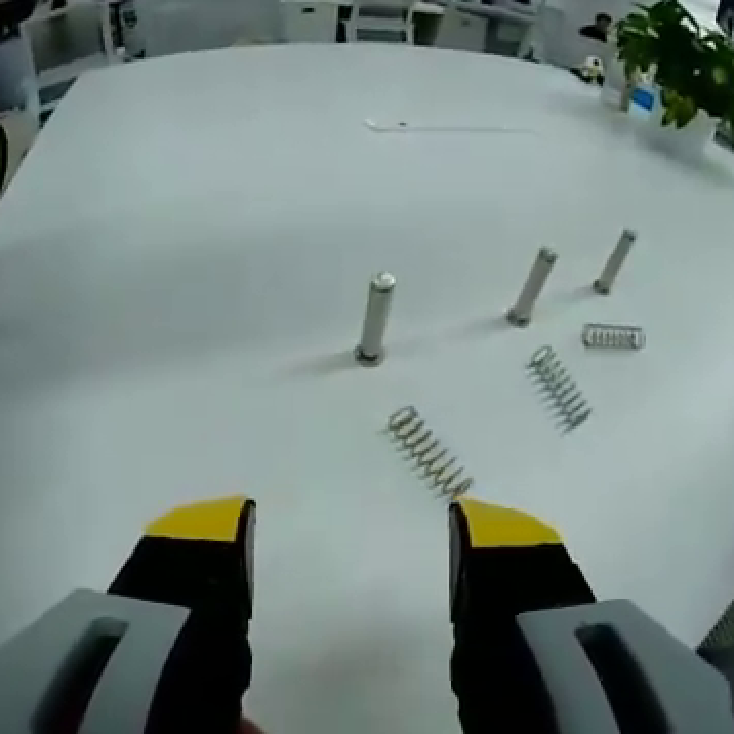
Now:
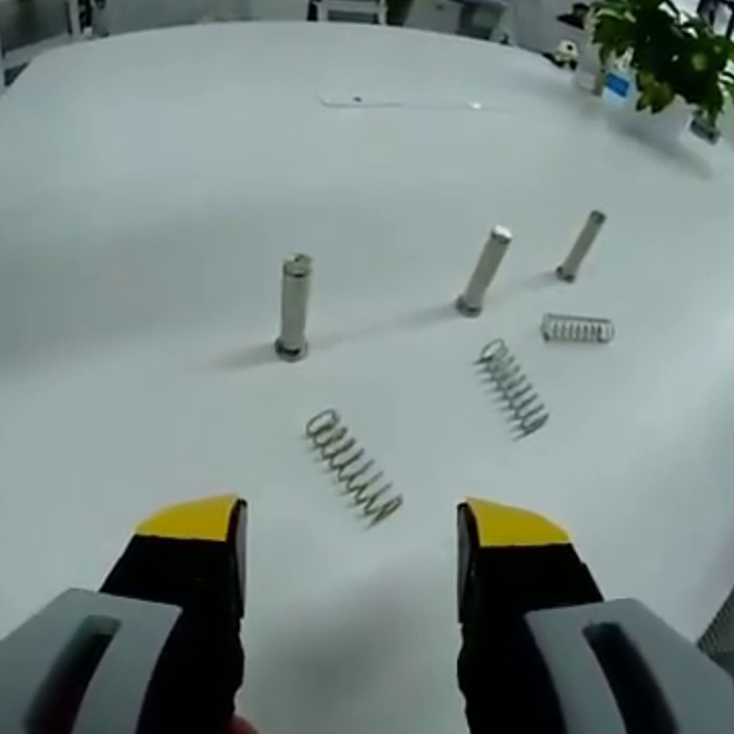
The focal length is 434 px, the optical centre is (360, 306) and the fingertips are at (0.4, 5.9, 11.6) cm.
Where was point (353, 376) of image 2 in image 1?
[423, 379]
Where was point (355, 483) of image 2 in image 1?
[434, 467]
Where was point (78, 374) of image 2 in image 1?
[164, 382]
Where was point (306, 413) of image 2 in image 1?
[386, 410]
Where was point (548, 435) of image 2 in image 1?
[589, 429]
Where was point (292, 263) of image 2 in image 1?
[378, 279]
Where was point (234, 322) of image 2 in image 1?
[304, 337]
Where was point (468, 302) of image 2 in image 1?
[518, 314]
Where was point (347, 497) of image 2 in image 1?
[426, 480]
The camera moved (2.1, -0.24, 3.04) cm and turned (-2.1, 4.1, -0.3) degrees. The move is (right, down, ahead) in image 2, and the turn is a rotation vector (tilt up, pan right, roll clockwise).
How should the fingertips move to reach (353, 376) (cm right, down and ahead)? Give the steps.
Match in image 1: (423, 379)
Lens distortion: small
Corrected for the turn = (423, 379) rotated by (2.1, -4.1, 0.3) degrees = (391, 362)
Shift in x = 391 - 353 = 38 px
Pixels from centre = 391 - 360 = 31 px
Depth = (focal length * move right - pixels from centre * move ahead) / shift = (434 * 2.1 - 31 * 3.04) / 38 = (911.4 - 94.24) / 38 = 817.16 / 38 = 21.5 cm
Right of the camera = (x - centre x) * depth / focal length = (353 - 360) * 21.5 / 434 = -0.3 cm
Down from the camera = (y - centre y) * depth / focal length = (376 - 306) * 21.5 / 434 = 3.5 cm
From the fingertips = (right, down, depth) - fingertips = (-0.3, 3.5, 21.5) - (0.4, 5.9, 11.6) = (-0.7, -2.4, 9.9) cm
Would the fingertips close on that exact spot? no
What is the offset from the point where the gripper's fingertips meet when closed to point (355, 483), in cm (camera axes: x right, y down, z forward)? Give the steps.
Match in image 1: (434, 467)
Lens distortion: too large to triangulate
Estimated depth ~ 17.5 cm
Right of the camera ~ -0.2 cm
Down from the camera ~ 7.6 cm
From the fingertips = (right, down, depth) - fingertips = (-0.2, 7.6, 17.5) - (0.4, 5.9, 11.6) = (-0.6, 1.7, 5.9) cm
Would the fingertips close on that exact spot? no
